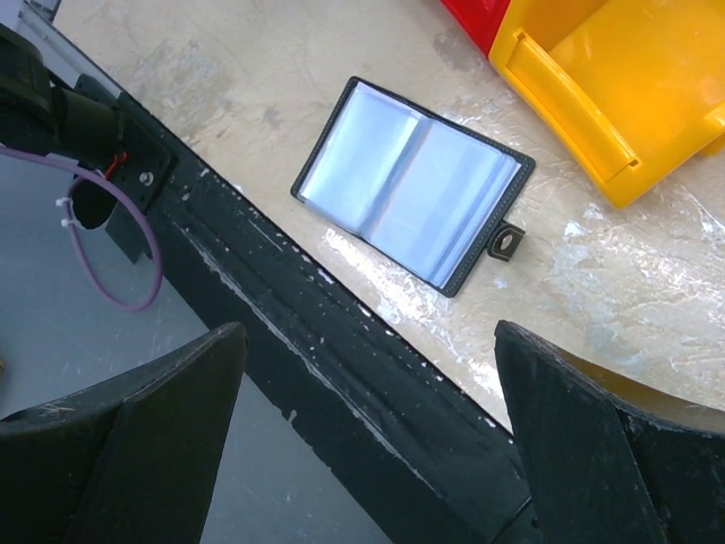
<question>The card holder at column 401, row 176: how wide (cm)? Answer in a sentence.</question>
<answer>The card holder at column 401, row 176 is approximately 9.8 cm in width.</answer>
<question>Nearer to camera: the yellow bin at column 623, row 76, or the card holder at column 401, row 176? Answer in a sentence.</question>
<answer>Looking at the yellow bin at column 623, row 76 and the card holder at column 401, row 176, the camera sits closer to the yellow bin.</answer>
